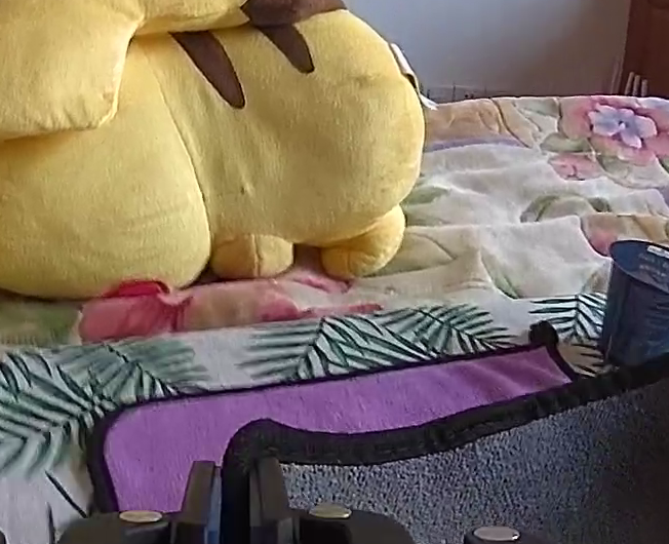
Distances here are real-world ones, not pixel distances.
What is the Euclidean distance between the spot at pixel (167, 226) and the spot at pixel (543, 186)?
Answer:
roughly 43.1 centimetres
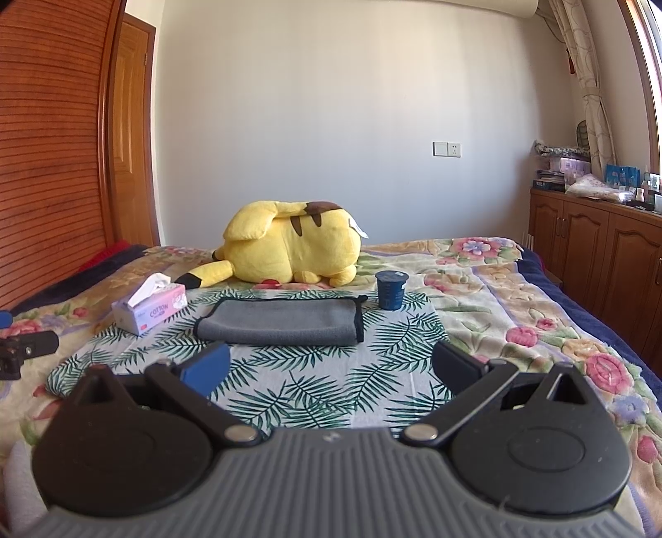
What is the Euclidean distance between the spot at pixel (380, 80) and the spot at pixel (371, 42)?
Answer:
roughly 25.8 centimetres
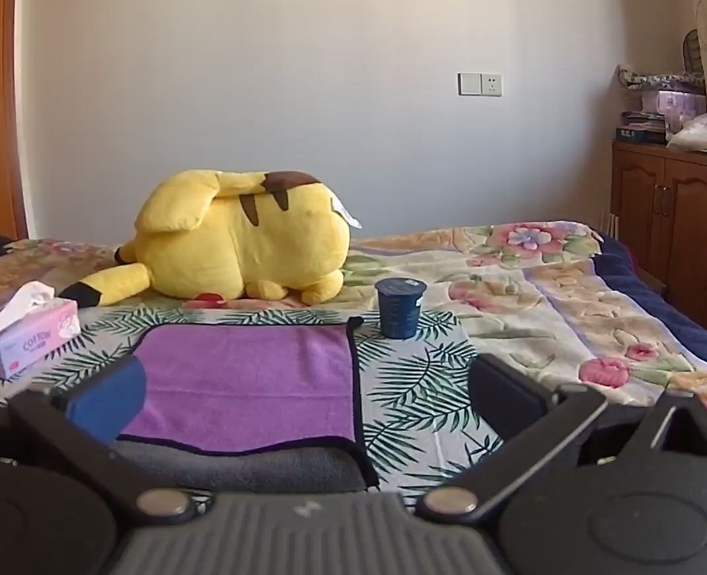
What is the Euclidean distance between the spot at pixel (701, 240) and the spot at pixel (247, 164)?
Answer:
roughly 157.2 centimetres
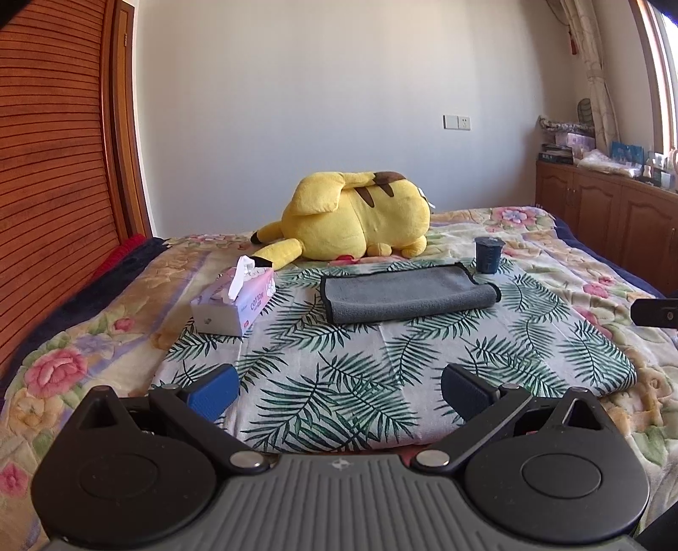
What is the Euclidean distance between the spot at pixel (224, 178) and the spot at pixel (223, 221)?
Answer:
roughly 26.0 centimetres
